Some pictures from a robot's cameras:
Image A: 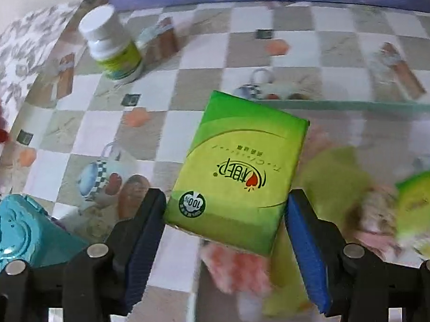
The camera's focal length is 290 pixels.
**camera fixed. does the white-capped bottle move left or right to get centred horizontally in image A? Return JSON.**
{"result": "right"}

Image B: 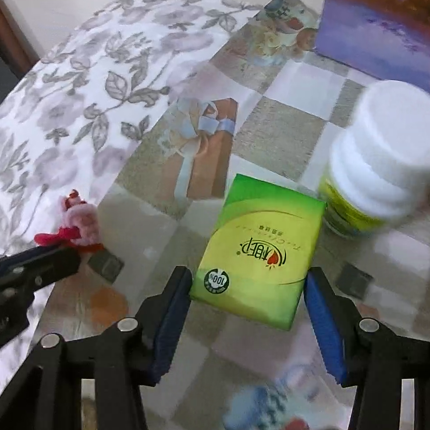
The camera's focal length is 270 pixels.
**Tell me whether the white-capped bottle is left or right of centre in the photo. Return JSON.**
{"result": "right"}

